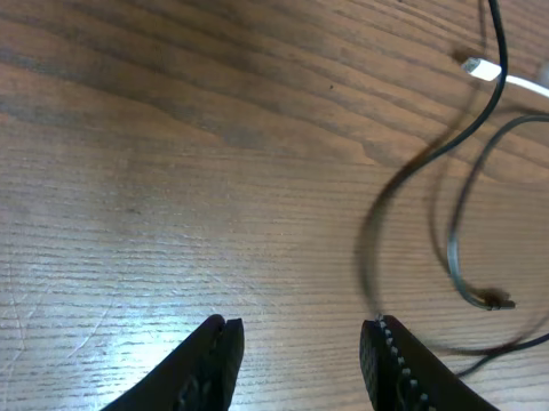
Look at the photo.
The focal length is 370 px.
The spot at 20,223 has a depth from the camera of 160mm.
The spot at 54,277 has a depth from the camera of 167mm.
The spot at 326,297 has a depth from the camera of 212mm.
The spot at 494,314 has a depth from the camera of 261mm.
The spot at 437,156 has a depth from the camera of 227mm.
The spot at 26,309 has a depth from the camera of 165mm.
